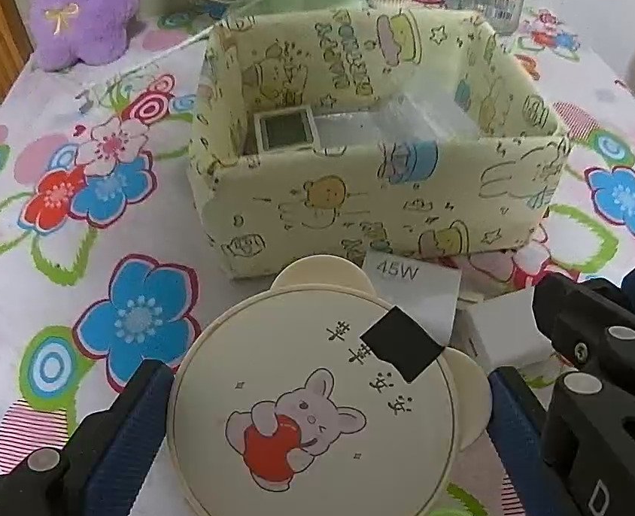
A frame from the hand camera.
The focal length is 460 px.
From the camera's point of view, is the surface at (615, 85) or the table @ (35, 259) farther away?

surface at (615, 85)

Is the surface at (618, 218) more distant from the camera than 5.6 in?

Yes

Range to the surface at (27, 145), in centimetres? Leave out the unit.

37.0

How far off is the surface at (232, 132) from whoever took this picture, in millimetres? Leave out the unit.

278

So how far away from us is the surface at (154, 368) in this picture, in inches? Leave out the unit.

4.2

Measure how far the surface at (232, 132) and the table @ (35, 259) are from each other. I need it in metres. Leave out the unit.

0.173

